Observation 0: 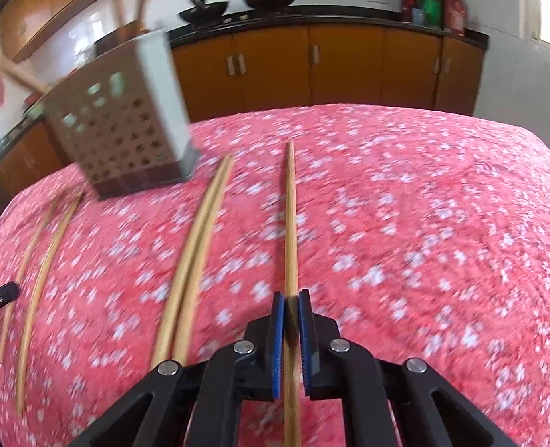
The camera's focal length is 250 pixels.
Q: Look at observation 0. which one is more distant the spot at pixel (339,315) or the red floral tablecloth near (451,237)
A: It would be the red floral tablecloth near (451,237).
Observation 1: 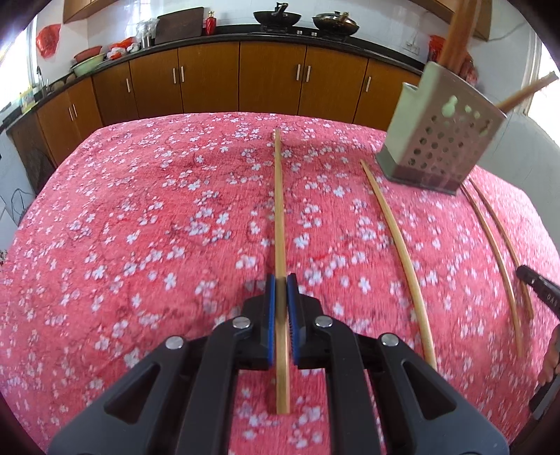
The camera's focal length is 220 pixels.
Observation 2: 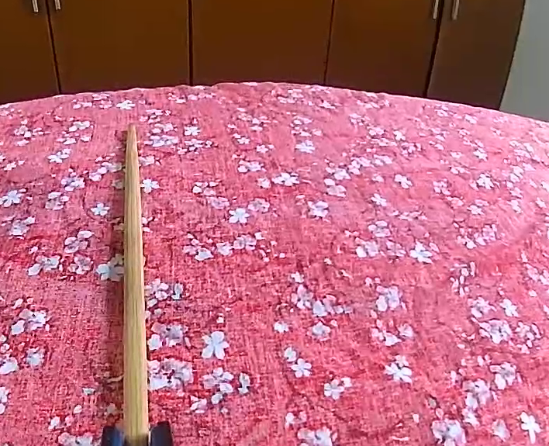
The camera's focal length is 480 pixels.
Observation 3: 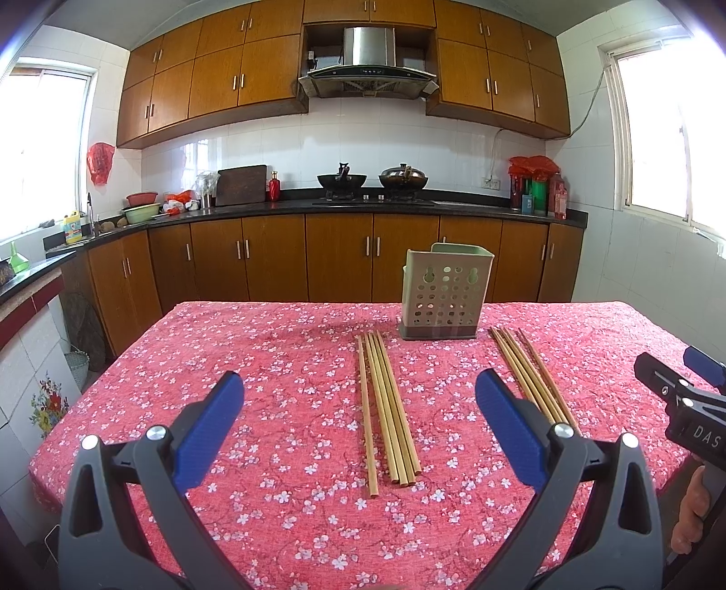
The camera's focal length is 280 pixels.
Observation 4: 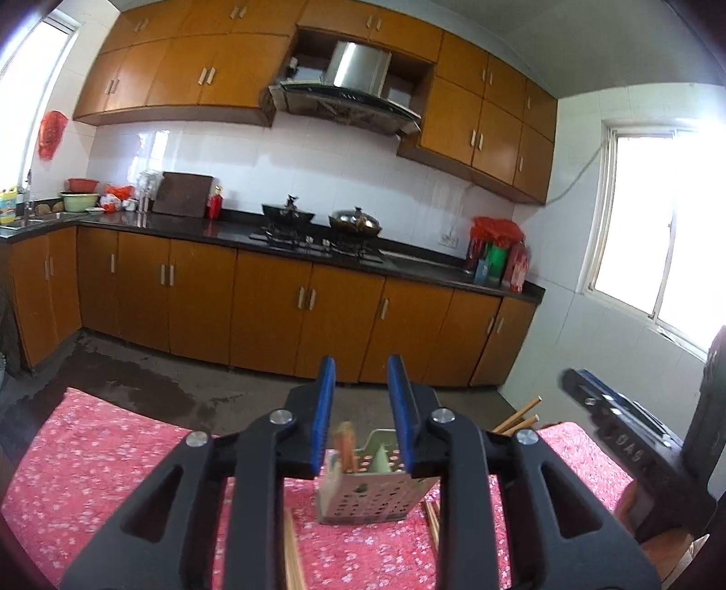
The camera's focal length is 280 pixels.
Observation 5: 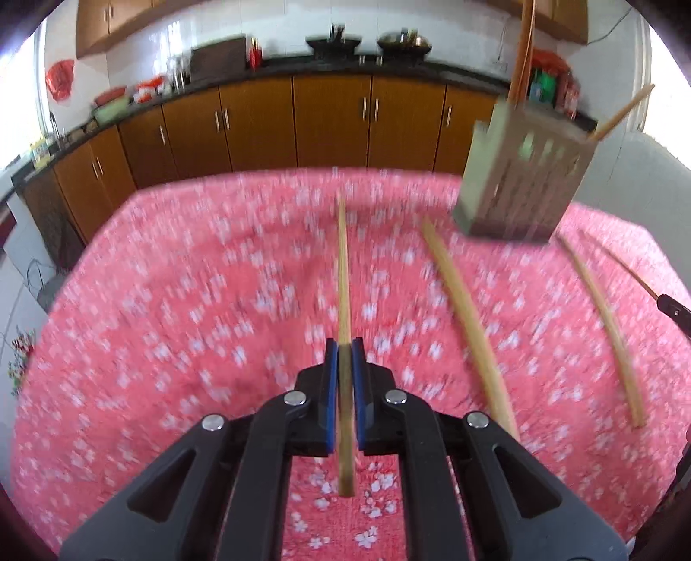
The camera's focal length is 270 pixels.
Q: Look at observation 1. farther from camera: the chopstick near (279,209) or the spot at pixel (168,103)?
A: The more distant is the spot at pixel (168,103).
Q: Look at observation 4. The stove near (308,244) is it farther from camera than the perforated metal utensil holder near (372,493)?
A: Yes.
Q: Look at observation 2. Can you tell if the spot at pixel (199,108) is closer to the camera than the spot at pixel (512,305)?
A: No.
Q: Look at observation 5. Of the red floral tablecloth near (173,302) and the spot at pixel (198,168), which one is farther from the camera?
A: That would be the spot at pixel (198,168).
